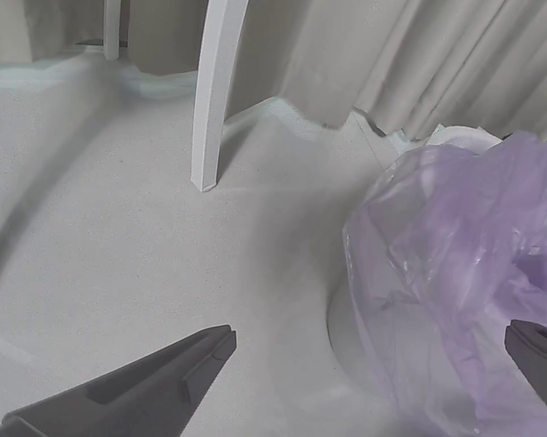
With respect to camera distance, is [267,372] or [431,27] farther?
[431,27]

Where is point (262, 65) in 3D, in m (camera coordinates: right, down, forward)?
(-0.027, -0.246, 0.455)

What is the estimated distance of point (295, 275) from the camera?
0.379 meters

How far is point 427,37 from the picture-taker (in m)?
0.403

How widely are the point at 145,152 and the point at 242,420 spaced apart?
14.38 inches

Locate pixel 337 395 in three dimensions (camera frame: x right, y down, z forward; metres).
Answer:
(0.059, 0.196, 0.298)

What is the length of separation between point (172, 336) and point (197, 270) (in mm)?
81

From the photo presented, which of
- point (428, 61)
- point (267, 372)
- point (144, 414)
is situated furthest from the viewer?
point (428, 61)

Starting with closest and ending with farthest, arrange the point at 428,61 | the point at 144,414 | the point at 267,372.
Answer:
the point at 144,414
the point at 267,372
the point at 428,61

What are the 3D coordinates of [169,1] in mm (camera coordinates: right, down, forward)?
(-184, -325, 399)

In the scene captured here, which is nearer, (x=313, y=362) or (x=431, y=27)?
(x=313, y=362)

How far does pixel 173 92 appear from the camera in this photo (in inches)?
20.59

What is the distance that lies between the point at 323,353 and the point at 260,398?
0.086 meters

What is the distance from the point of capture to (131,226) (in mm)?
367

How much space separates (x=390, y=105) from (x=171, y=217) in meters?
0.439

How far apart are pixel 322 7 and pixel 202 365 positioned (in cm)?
50.4

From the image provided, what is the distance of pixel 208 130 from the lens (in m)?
0.332

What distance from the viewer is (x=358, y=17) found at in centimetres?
38.2

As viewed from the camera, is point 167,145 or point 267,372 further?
point 167,145

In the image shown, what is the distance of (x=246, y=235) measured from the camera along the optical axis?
39.8 centimetres

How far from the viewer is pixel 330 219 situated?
443 millimetres

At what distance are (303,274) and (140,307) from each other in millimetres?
194

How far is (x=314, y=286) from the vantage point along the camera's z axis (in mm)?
376
